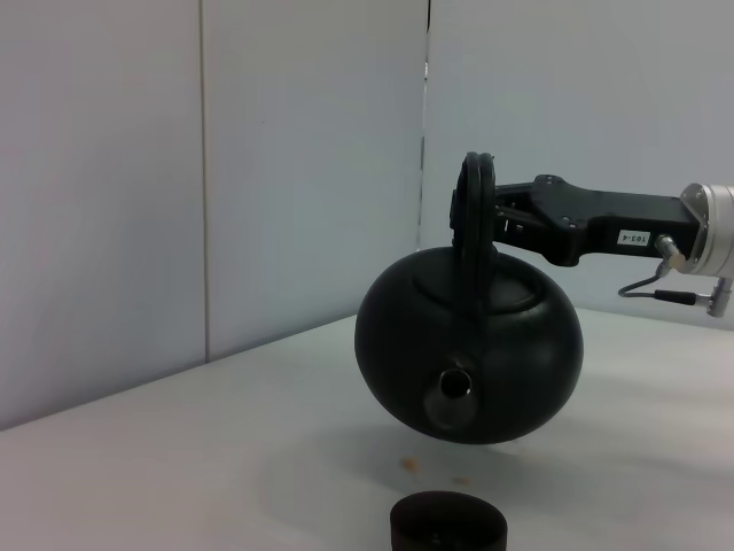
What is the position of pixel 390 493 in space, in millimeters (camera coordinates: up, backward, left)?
(-121, -393, -18)

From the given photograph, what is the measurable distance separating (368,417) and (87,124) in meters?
0.287

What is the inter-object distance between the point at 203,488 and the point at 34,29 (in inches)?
12.16

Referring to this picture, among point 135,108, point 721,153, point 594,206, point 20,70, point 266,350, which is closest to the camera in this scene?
point 594,206

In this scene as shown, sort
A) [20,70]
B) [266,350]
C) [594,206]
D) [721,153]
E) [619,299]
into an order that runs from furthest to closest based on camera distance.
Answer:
[619,299], [721,153], [266,350], [20,70], [594,206]

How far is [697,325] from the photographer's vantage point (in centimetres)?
78.9

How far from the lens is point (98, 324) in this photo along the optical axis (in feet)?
1.732

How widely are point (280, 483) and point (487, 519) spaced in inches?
5.35

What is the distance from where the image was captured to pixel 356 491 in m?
0.393

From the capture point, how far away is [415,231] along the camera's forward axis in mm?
925

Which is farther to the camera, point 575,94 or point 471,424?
point 575,94

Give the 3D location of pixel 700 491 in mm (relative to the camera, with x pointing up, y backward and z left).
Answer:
(-121, -401, -194)

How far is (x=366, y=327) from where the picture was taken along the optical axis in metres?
0.380

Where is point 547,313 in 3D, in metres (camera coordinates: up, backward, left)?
(-0.018, -0.355, -0.095)

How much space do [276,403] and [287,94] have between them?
302mm

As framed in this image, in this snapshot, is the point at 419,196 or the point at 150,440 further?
the point at 419,196

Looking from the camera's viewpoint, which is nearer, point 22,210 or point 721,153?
point 22,210

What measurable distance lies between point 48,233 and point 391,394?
0.901 ft

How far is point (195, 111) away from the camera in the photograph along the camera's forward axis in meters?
0.573

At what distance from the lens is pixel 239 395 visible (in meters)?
0.542

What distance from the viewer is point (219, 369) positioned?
0.606 m

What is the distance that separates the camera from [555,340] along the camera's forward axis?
35.1cm

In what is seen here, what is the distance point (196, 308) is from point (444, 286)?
0.311 metres
